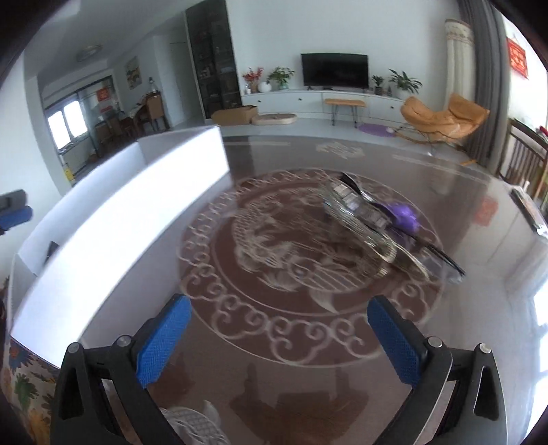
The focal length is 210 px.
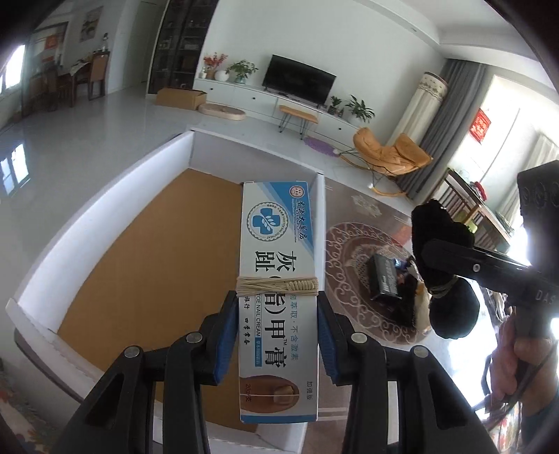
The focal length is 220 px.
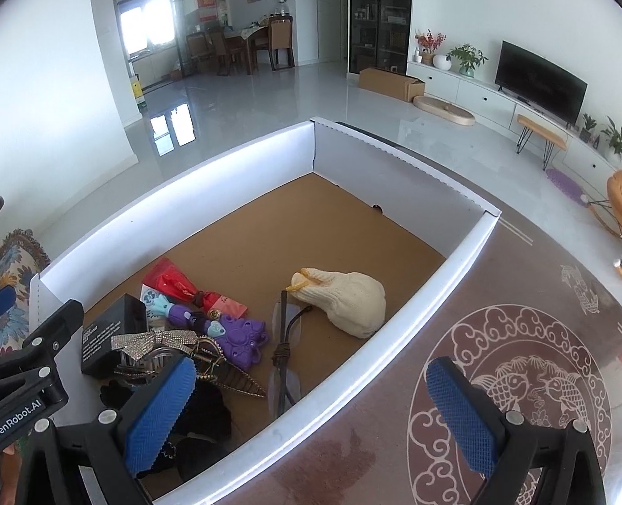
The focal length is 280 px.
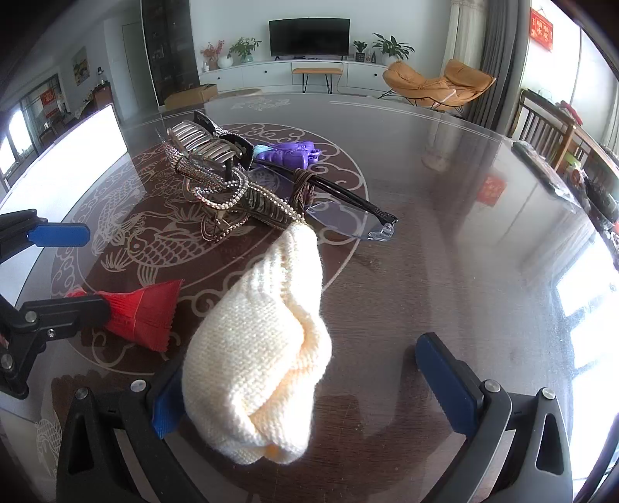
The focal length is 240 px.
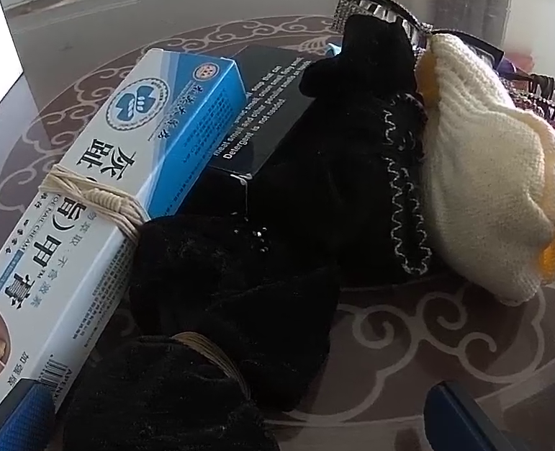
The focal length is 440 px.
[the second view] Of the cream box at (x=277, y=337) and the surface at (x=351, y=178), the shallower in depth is the cream box at (x=277, y=337).
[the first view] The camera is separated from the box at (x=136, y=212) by 24.2 cm.
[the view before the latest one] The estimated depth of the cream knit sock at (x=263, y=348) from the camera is 6.4 cm.
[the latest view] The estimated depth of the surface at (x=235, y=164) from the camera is 15.7 cm.
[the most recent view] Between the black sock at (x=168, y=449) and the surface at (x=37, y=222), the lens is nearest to the black sock at (x=168, y=449).
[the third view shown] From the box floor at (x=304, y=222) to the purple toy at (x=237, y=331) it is 18.2 cm.
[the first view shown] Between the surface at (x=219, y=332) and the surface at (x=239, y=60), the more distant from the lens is the surface at (x=239, y=60).
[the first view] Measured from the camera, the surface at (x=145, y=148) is 45.1 cm away.
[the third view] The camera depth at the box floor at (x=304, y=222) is 37.9 cm.
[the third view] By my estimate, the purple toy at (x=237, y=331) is 25.6 cm from the camera.
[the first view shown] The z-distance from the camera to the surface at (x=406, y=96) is 186.4 cm.
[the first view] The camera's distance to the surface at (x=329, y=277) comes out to 19.4 cm.
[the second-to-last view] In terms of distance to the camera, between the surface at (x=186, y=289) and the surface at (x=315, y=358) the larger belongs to the surface at (x=186, y=289).
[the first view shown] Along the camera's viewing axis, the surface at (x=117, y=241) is 22.0 cm out.
